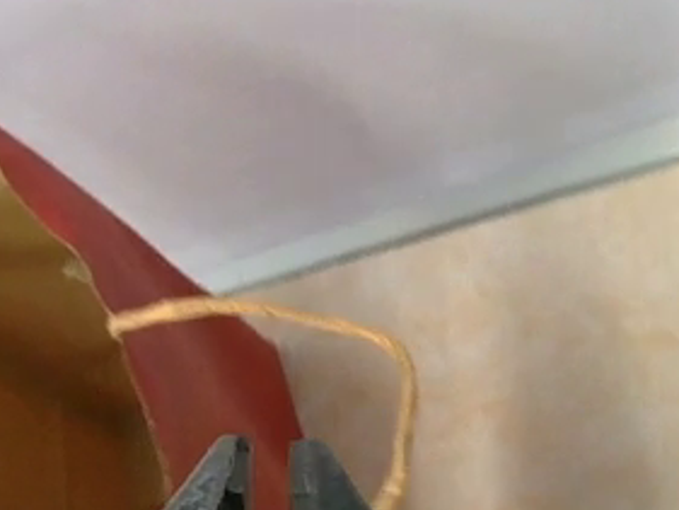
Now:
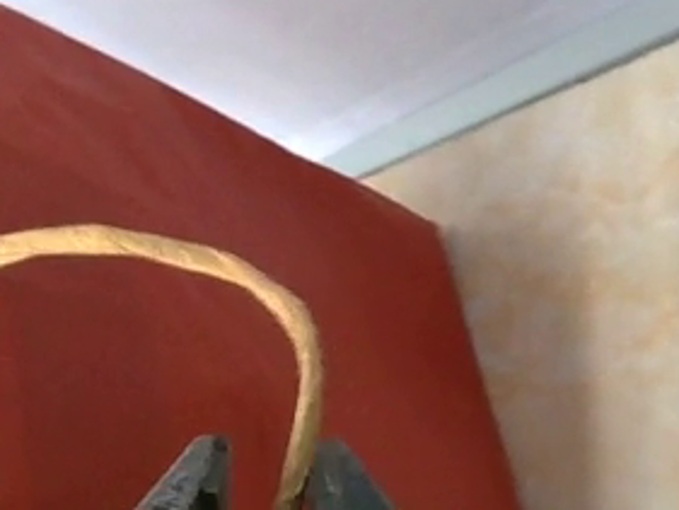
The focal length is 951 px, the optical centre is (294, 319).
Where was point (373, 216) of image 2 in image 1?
[241, 331]
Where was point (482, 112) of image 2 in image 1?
[312, 259]
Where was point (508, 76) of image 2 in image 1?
[335, 234]
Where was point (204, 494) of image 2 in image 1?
on the gripper
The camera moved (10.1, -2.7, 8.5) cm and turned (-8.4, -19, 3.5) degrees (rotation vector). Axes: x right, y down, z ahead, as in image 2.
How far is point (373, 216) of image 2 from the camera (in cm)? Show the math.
In image 1: (241, 331)
Lens distortion: small
Without the rotation = (241, 331) rotated by (8.4, 19, -3.5) degrees = (561, 181)
Shift in x = 561 - 373 = 188 px
Pixels from centre = 561 - 294 = 267 px
Depth = (focal length * move right - pixels from centre * move ahead) / shift = (951 * 10.1 - 267 * 8.5) / 188 = (9605.1 - 2269.5) / 188 = 7335.6 / 188 = 39.0 cm
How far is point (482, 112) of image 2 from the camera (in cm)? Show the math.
In image 1: (312, 259)
Lens distortion: small
Without the rotation = (312, 259) rotated by (8.4, 19, -3.5) degrees = (637, 95)
Shift in x = 637 - 482 = 155 px
Pixels from centre = 637 - 294 = 343 px
Depth = (focal length * move right - pixels from centre * move ahead) / shift = (951 * 10.1 - 343 * 8.5) / 155 = (9605.1 - 2915.5) / 155 = 6689.6 / 155 = 43.2 cm
